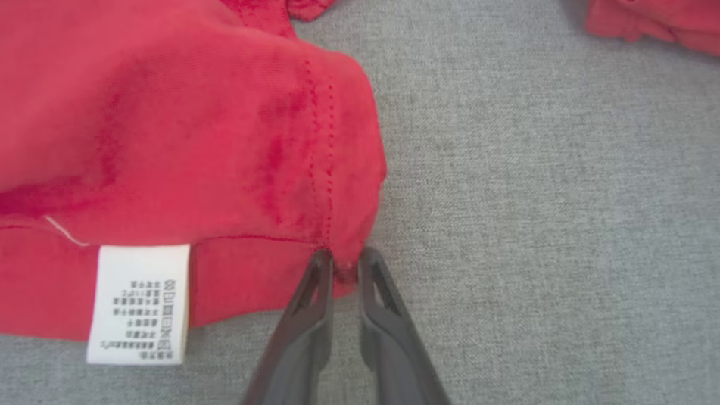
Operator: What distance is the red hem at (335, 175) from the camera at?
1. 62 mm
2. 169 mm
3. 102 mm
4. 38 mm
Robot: 3
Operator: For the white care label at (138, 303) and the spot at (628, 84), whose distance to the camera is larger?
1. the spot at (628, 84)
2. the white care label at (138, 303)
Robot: 1
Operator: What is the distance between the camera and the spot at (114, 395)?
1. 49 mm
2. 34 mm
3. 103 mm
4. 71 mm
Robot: 3
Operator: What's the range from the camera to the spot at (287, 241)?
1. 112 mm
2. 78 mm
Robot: 1
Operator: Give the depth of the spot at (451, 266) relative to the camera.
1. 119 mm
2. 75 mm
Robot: 1
